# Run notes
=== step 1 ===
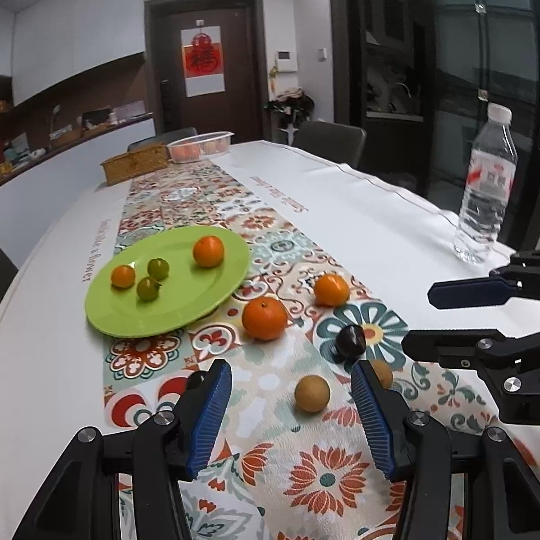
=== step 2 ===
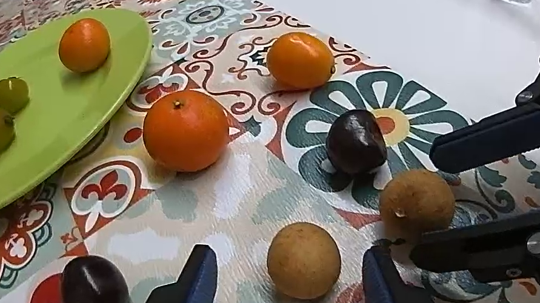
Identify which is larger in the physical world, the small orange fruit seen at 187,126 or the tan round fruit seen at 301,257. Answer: The small orange fruit
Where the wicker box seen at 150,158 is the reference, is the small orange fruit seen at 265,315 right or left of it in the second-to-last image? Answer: Right
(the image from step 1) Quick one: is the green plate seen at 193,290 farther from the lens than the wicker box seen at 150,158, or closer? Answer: Closer
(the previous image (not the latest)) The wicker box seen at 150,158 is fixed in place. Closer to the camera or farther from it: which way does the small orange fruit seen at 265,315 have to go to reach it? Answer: Farther
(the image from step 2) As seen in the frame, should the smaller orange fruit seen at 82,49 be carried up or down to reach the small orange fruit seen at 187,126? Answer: Down
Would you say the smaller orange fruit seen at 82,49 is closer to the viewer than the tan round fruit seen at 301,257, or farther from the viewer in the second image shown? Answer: Farther
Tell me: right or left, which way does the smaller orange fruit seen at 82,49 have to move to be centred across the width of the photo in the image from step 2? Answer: Right
